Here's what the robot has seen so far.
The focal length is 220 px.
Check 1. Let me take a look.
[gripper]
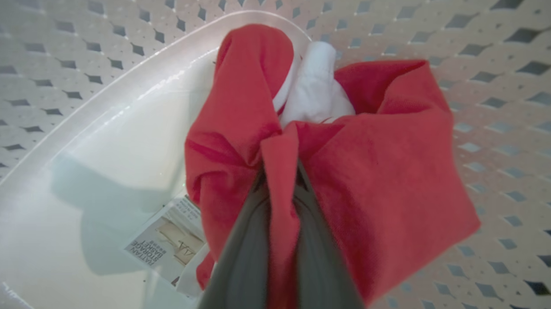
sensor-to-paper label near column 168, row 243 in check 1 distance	5.8 inches
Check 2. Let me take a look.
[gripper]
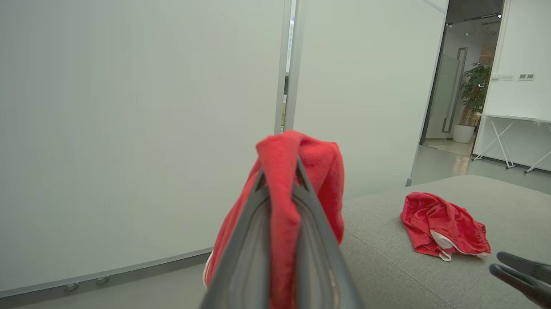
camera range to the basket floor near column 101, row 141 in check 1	4.5 inches
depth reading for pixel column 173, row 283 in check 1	6.1 inches
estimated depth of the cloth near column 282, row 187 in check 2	2.8 inches
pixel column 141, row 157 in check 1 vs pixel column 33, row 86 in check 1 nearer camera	pixel column 33, row 86 in check 1
